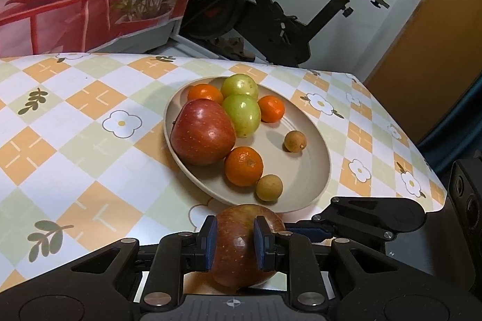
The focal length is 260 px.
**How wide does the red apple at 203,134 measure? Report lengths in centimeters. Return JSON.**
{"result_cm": 5.7}

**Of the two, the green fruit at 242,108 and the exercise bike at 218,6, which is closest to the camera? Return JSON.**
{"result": "green fruit"}

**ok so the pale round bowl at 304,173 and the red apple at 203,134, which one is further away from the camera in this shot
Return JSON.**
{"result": "pale round bowl"}

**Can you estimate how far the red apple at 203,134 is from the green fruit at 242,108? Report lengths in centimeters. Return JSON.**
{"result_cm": 7.1}

